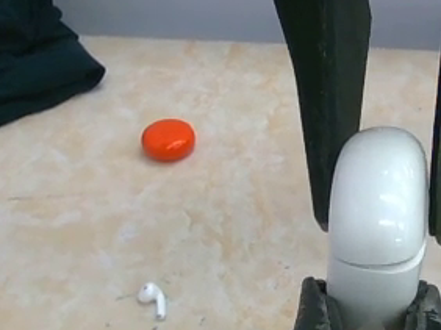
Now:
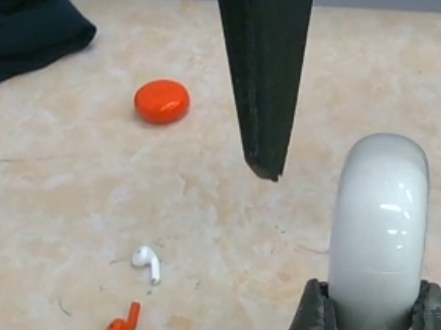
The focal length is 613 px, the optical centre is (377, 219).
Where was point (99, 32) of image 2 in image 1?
[107, 72]
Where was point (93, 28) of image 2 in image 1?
[101, 69]
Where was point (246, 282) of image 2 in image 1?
[250, 317]
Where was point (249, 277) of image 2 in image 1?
[253, 313]
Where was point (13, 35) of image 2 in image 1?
[24, 76]
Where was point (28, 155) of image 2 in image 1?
[38, 193]
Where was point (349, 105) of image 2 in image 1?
hidden
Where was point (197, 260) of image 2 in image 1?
[202, 296]
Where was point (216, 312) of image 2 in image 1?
out of view
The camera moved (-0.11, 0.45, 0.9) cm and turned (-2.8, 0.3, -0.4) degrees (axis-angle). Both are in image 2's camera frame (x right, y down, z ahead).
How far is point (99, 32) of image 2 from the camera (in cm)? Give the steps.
In image 1: (107, 72)
Lens distortion: small
With the camera's turn undone = (107, 72) rotated by (2.8, -0.3, 0.4) degrees = (101, 38)
Shift in y = 38 - 32 = 6 px, too small to triangulate
Estimated depth ~ 65.1 cm
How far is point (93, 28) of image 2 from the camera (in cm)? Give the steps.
In image 1: (101, 69)
Lens distortion: small
With the camera's turn undone = (101, 69) rotated by (2.8, -0.3, 0.4) degrees = (95, 34)
Shift in y = 34 - 28 = 6 px, too small to triangulate
Estimated depth ~ 61.9 cm
